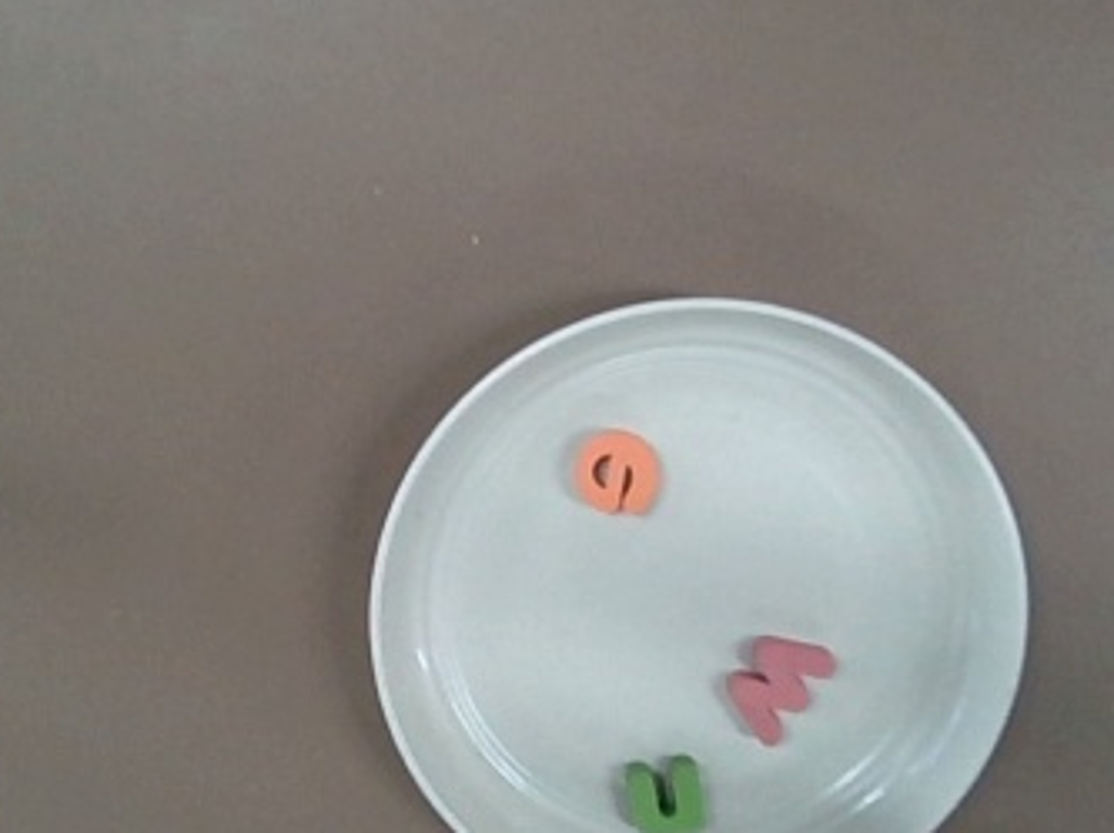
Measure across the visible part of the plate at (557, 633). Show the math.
Real span ≈ 19.9 cm
Edges: (373, 613), (1025, 613)
Span in the image = 1025 − 373 = 652 px
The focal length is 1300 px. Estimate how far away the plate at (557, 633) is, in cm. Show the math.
Distance = focal length × real span ÷ span in the image = 1300 × 19.9 ÷ 652 = 39.7 cm
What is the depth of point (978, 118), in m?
0.389
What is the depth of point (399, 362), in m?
0.404
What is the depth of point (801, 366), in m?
0.389
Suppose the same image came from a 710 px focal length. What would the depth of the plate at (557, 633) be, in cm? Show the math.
Distance = focal length × real span ÷ span in the image = 710 × 19.9 ÷ 652 = 21.7 cm
